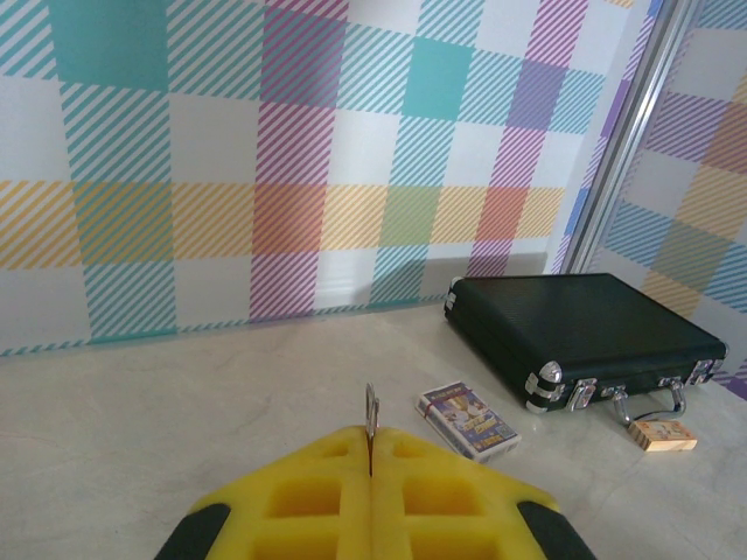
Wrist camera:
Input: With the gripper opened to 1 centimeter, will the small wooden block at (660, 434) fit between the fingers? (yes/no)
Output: no
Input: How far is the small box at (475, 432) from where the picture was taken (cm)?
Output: The camera is 42.6 centimeters from the small box at (475, 432).
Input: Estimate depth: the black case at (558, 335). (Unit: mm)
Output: I'd estimate 514 millimeters.
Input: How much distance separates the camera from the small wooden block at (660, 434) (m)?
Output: It's 0.471 meters away.
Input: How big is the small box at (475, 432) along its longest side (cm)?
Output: Probably 8.8 centimeters.
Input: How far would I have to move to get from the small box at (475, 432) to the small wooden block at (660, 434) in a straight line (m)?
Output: approx 0.209 meters
